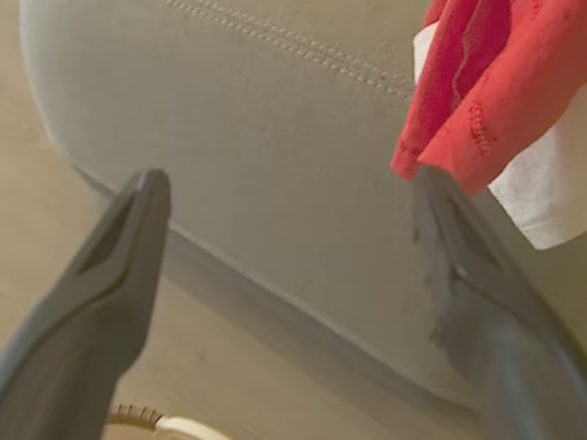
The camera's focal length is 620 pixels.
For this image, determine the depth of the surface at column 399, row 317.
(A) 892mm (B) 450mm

(B)

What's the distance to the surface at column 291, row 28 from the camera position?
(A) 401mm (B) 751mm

(A)

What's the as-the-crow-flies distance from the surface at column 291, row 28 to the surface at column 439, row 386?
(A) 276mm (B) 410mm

(A)

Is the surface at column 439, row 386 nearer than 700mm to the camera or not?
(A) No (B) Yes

(B)

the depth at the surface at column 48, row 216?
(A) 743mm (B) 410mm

(A)

